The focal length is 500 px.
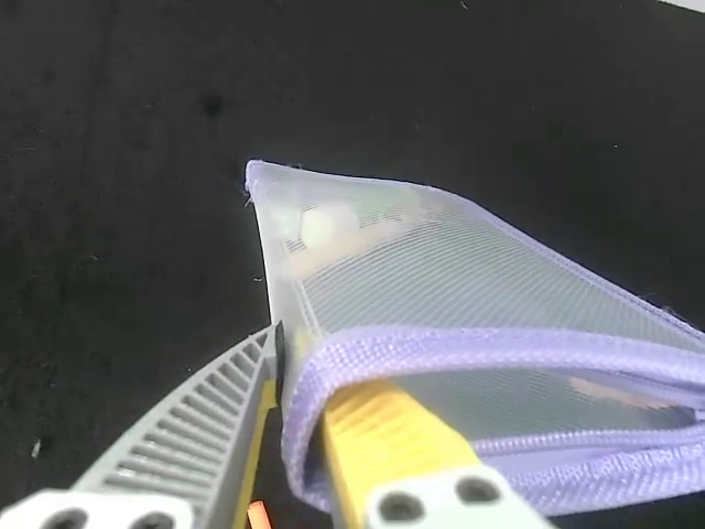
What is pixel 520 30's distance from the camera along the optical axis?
0.979 feet

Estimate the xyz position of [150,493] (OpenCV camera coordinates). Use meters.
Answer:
(-0.029, 0.036, 0.078)

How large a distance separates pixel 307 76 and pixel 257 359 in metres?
0.205

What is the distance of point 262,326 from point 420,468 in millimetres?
201

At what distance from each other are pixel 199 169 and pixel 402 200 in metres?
0.111

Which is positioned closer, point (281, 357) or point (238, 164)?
point (281, 357)

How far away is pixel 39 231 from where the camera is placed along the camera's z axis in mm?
261

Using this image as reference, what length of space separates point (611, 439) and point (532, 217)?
0.181m

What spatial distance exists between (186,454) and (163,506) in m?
0.016

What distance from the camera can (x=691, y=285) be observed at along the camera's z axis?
0.312 m

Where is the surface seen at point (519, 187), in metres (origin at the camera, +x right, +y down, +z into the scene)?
(0.107, -0.042, 0.298)

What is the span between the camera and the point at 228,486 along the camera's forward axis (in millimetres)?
86

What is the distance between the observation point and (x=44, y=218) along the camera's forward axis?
10.31 inches

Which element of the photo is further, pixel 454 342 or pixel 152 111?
pixel 152 111

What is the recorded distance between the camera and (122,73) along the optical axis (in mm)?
269

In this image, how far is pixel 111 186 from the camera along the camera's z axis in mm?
267

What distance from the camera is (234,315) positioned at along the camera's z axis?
274 mm

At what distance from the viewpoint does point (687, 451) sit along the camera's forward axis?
0.135 meters

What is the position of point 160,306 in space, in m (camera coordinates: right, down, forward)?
(-0.096, 0.026, 0.269)

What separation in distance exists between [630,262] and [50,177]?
335 mm
